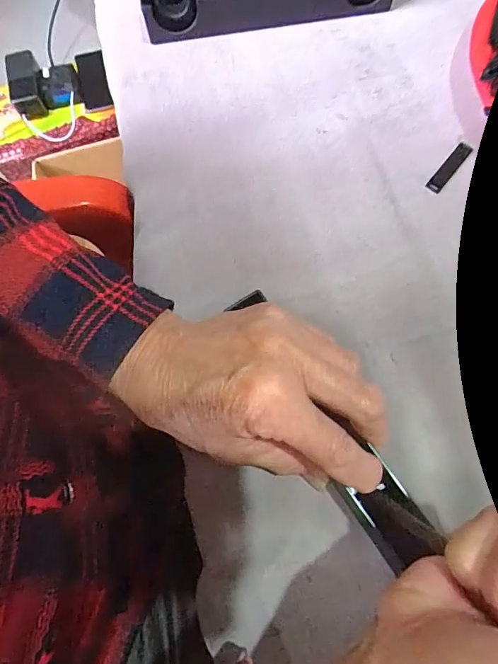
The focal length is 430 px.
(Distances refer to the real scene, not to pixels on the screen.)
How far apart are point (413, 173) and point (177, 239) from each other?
17.1 centimetres

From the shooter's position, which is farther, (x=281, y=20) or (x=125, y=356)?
(x=281, y=20)

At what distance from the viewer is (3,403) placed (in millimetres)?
184

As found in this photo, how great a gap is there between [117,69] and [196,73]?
0.223ft

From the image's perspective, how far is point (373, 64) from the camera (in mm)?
334

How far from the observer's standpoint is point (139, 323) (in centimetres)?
20.9

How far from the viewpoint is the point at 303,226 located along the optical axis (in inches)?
11.35

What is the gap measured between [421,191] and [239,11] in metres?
0.205

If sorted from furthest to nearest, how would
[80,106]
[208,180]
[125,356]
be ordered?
[80,106], [208,180], [125,356]

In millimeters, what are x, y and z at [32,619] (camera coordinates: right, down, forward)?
(-91, 120, 178)

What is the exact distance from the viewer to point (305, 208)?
0.293 meters

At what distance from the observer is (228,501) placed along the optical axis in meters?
0.226

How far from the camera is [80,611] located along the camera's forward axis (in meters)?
0.204

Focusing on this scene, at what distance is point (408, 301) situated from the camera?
0.262 metres

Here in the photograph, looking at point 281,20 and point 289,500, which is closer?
point 289,500

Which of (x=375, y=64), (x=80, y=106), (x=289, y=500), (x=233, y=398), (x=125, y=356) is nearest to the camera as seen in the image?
(x=233, y=398)

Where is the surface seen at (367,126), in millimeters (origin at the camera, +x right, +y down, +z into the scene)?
(87, -151, 312)

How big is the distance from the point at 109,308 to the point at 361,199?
0.186 meters

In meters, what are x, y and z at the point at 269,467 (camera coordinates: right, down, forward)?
(0.010, 0.068, 0.213)

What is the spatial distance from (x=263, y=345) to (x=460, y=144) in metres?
0.229

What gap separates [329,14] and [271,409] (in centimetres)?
35.1

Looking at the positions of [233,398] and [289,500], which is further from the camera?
[289,500]

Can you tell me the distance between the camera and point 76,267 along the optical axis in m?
0.214
